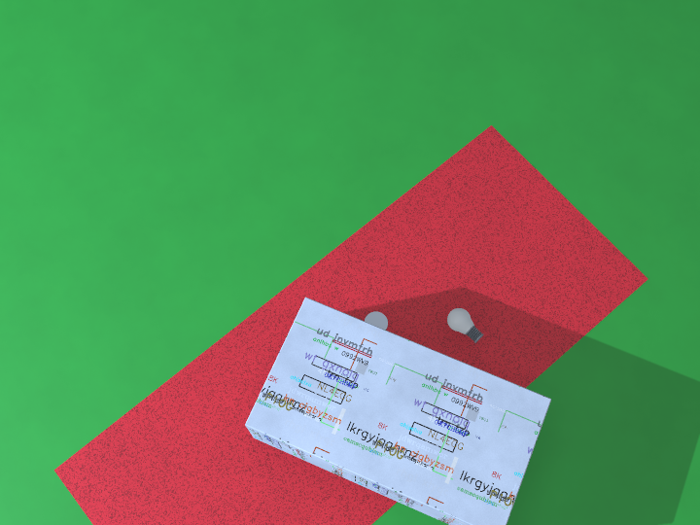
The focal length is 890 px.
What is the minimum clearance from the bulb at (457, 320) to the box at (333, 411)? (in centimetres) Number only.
3.7

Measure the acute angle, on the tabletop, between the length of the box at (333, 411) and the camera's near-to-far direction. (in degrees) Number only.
66

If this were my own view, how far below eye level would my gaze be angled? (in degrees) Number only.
70

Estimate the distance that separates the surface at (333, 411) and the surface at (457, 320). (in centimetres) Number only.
15.2

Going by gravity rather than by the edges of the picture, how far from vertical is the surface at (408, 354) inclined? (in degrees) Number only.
90

